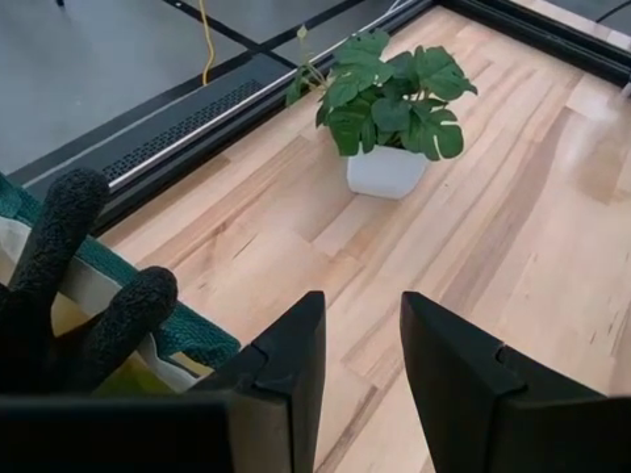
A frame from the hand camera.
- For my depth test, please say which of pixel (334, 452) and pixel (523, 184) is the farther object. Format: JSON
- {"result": "pixel (523, 184)"}
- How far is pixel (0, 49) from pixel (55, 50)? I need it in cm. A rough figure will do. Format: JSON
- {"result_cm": 22}
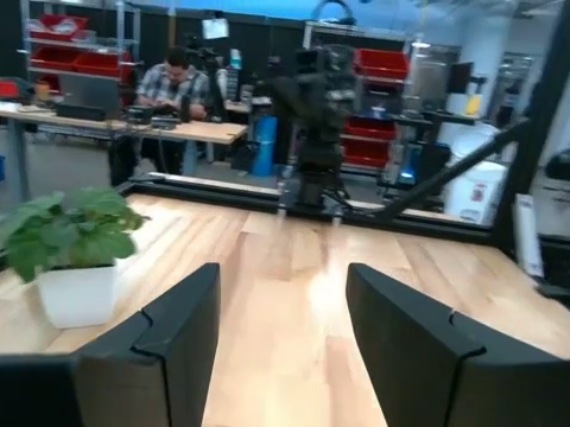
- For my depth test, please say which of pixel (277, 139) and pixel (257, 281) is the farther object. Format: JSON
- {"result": "pixel (277, 139)"}
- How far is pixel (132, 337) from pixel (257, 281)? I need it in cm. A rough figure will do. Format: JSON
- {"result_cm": 45}
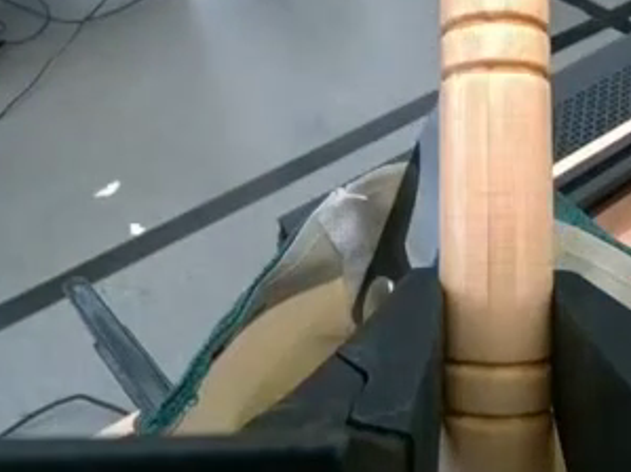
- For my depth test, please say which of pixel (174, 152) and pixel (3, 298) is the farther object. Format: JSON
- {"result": "pixel (174, 152)"}
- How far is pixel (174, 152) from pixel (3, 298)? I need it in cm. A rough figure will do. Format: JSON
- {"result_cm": 52}
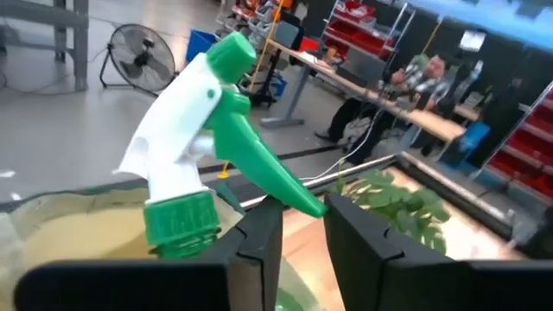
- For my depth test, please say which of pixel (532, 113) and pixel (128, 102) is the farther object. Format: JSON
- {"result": "pixel (532, 113)"}
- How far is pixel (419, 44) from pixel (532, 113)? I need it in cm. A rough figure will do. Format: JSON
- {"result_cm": 195}
